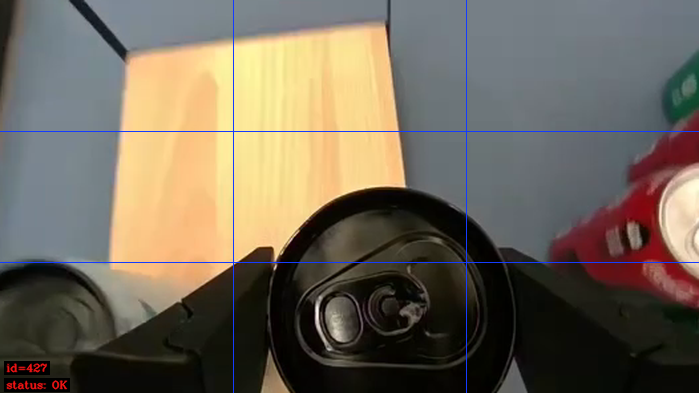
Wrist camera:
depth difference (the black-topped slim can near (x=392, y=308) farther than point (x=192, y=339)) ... 3.0 centimetres.
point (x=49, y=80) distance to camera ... 37.3 centimetres.
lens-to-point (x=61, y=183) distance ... 34.1 centimetres.
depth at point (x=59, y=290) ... 11.5 centimetres.
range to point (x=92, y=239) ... 32.5 centimetres.
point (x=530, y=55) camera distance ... 34.8 centimetres.
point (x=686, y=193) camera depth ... 18.5 centimetres.
